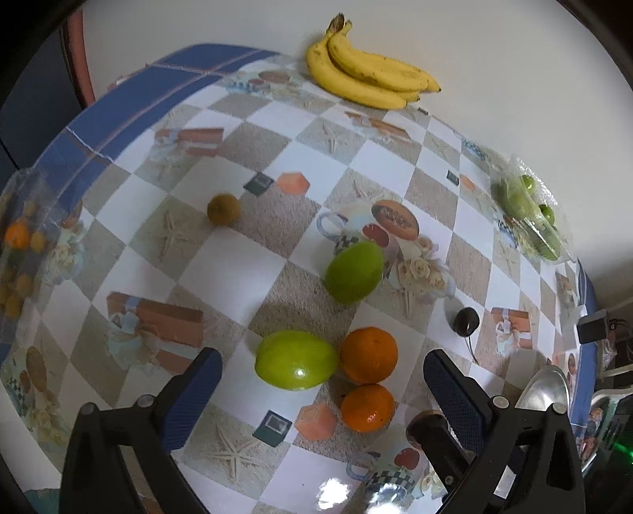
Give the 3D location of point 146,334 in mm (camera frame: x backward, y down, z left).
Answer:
(-147, 43, 133)

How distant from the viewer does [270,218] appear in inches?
7.87

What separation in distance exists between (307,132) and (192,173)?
0.443 ft

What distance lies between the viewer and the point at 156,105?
0.22 meters

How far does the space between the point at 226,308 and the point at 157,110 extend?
302mm

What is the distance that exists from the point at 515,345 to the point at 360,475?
0.23 metres

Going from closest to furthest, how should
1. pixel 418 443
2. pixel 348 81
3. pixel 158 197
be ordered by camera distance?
1. pixel 418 443
2. pixel 158 197
3. pixel 348 81

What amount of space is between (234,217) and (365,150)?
17.2 cm

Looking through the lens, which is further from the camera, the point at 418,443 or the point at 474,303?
the point at 474,303

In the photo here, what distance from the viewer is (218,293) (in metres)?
0.17

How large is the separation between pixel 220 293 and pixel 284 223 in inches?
3.09

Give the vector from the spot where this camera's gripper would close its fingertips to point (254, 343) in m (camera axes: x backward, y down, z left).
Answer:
(-0.036, 0.012, 0.048)

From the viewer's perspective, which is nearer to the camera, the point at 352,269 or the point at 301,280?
the point at 352,269

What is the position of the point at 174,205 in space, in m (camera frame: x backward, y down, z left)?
(-0.185, -0.066, 0.133)

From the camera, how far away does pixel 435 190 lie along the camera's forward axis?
255 mm

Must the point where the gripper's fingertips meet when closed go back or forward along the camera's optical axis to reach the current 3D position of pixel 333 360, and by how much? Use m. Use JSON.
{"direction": "forward", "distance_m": 0.019}

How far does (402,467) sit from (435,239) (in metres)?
0.22

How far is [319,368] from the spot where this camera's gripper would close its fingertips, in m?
0.02

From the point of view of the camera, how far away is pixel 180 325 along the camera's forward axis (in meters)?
0.16

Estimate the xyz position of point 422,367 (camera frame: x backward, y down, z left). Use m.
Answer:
(-0.187, 0.077, -0.087)

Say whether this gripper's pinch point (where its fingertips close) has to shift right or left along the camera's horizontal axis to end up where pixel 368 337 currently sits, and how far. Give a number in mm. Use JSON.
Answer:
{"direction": "right", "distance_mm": 32}

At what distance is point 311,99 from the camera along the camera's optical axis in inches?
10.64

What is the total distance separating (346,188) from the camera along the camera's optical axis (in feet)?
0.74

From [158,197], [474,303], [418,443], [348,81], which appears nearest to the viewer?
[418,443]

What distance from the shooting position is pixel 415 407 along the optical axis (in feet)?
0.57

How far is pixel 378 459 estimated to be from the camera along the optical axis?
152 mm

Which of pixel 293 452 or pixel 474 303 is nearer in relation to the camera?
pixel 293 452
